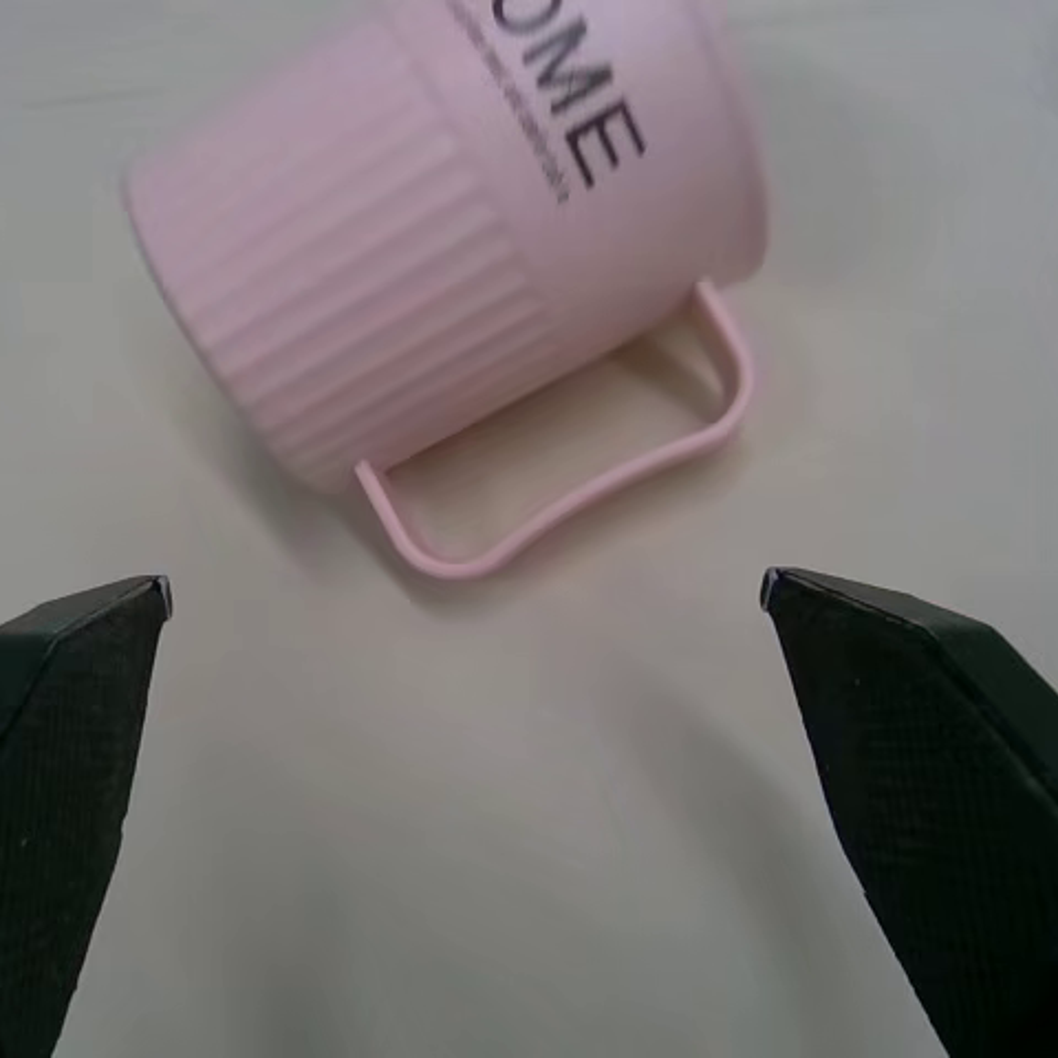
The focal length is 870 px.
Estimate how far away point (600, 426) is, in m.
0.175
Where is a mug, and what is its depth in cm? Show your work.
Pixel: (481, 188)
Endpoints: (232, 400), (746, 114)
Apparent span = √((746 − 232)² + (400 − 114)²) = 588 px
Actual span ≈ 9.6 cm
Distance = focal length × actual span / apparent span = 870 × 9.6 / 588 = 14.2 cm
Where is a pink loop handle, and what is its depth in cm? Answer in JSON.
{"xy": [721, 336], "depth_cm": 15.6}
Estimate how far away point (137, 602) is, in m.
0.092
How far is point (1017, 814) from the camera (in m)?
0.062
